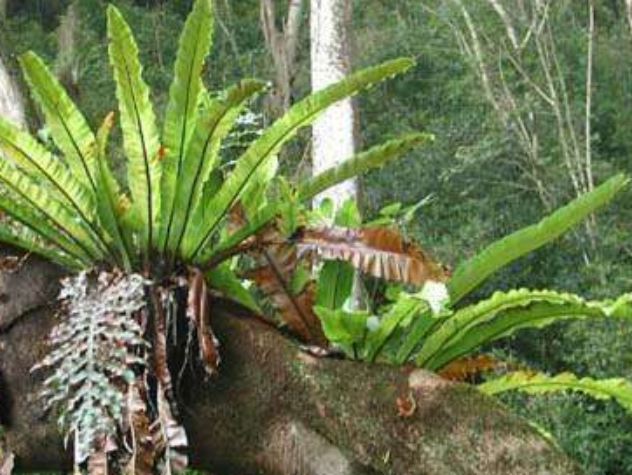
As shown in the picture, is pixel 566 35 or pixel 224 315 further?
pixel 566 35

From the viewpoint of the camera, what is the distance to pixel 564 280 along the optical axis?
399 inches

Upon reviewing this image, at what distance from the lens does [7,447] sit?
90.9 inches

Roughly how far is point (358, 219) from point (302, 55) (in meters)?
13.3

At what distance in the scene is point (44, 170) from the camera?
2.25 metres

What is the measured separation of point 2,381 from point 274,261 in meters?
0.64

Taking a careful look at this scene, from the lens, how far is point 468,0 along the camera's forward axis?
14618 mm

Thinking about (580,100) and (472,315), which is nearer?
(472,315)

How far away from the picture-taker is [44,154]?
225 centimetres

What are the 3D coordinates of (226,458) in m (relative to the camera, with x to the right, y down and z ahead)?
(-0.18, 0.45, 2.21)

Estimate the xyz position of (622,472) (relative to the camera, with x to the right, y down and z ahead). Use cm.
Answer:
(208, 160, 749)

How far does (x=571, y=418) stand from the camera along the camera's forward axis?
25.0 ft

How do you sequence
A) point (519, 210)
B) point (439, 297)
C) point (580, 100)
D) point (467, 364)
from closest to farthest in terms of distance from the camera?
point (439, 297) → point (467, 364) → point (519, 210) → point (580, 100)

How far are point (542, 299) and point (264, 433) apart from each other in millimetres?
613

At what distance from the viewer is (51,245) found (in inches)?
94.6

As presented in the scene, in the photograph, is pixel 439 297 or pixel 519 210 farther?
pixel 519 210

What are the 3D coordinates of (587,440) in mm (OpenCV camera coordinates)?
(1833, 1375, 7431)

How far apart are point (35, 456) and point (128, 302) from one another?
0.42m

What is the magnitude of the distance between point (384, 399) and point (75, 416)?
0.61 metres

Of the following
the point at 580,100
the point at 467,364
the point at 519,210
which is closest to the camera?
the point at 467,364

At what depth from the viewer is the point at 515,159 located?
1208 cm

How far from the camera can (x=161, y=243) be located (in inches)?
91.7

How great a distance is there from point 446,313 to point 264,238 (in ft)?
1.50
